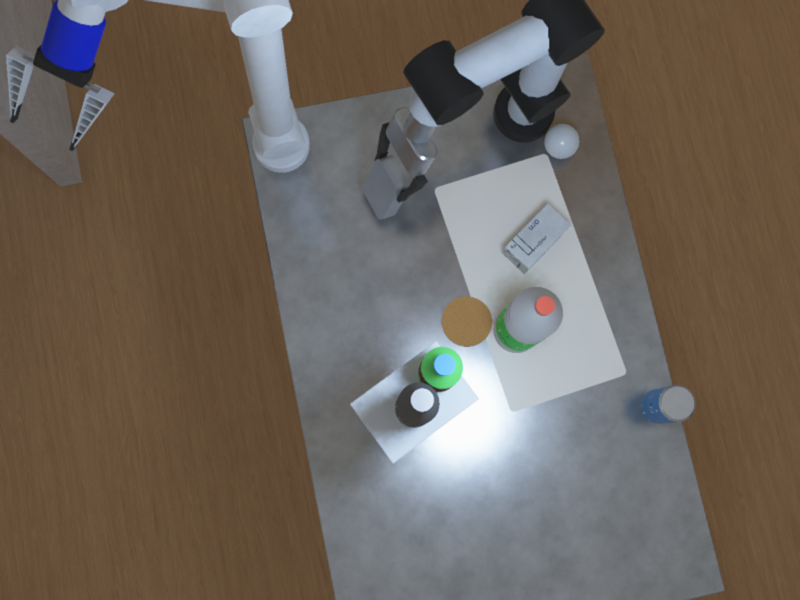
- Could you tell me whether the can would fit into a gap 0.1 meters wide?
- yes
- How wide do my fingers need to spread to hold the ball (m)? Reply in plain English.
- That'd be about 0.06 meters.
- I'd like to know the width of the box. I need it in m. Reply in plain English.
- 0.06 meters or so.
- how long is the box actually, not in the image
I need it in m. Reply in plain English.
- 0.13 meters end to end.
